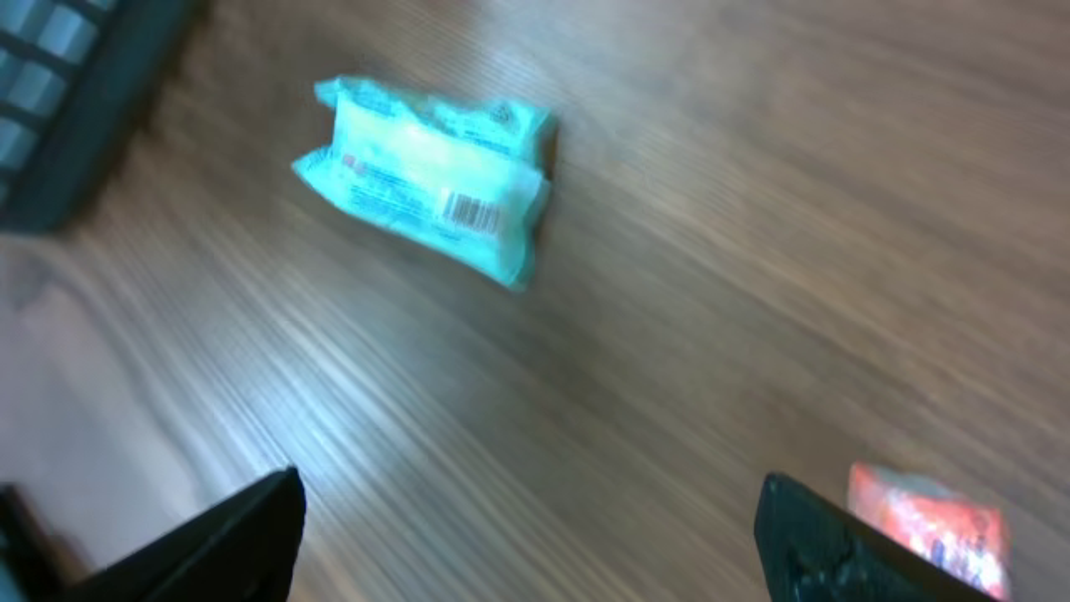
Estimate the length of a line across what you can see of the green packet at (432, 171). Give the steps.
Real span ≈ 9.7 cm
Endpoints: (334, 143), (544, 203)
Span in pixels = √((544 − 334)² + (203 − 143)²) = 218 px
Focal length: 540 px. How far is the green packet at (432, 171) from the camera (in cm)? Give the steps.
Distance from the camera = focal length × real span ÷ span in pixels = 540 × 9.7 ÷ 218 = 24.0 cm
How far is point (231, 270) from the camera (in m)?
0.311
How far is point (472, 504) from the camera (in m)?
0.241
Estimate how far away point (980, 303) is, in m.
0.193
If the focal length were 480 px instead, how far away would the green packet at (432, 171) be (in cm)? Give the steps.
Distance from the camera = focal length × real span ÷ span in pixels = 480 × 9.7 ÷ 218 = 21.4 cm
